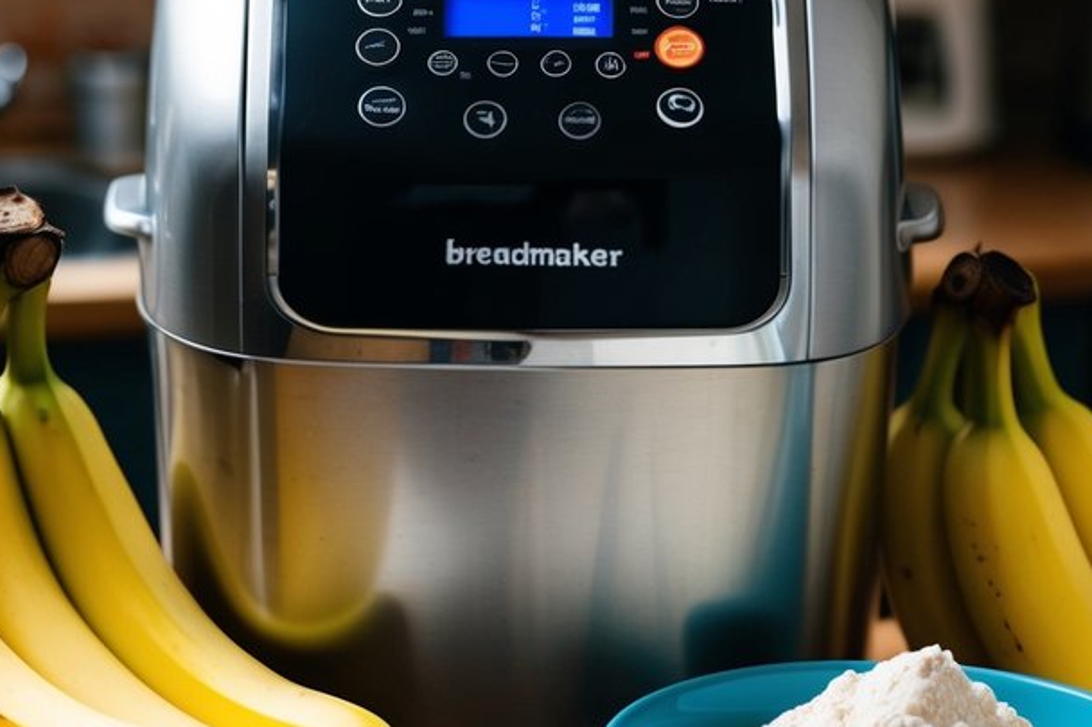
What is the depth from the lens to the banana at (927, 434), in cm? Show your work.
Opposite edges: (956, 258), (964, 664)
Physical span parallel to the image plane ≈ 18.9 cm
Span in the image = √((964 - 956)² + (664 - 258)²) = 406 px
Focal length ≈ 2190 px
Distance = focal length × physical span / span in the image = 2190 × 18.9 / 406 = 101.9 cm
